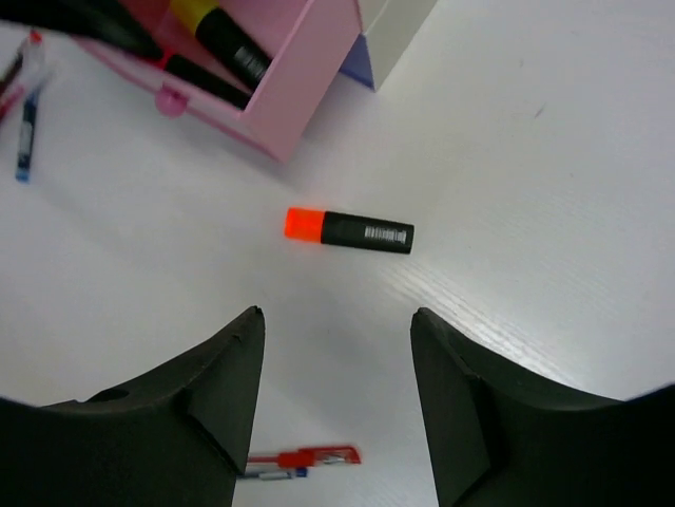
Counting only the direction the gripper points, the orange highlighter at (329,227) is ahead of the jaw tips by 15.6 cm.
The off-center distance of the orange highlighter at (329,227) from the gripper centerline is 0.8 cm left.
